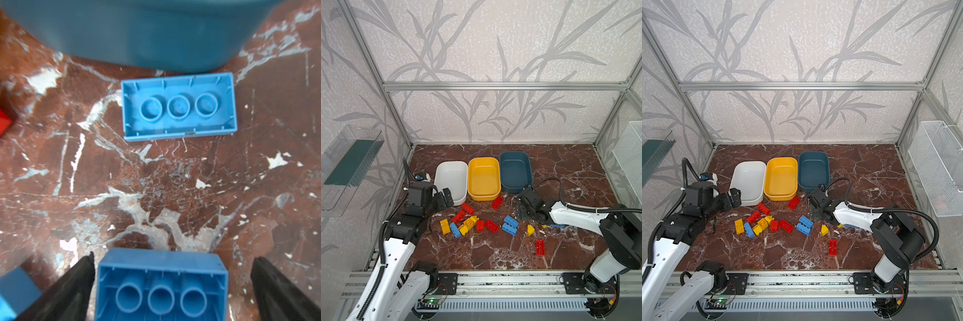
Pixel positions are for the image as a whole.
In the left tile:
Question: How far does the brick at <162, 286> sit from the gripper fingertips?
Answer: 0.9 centimetres

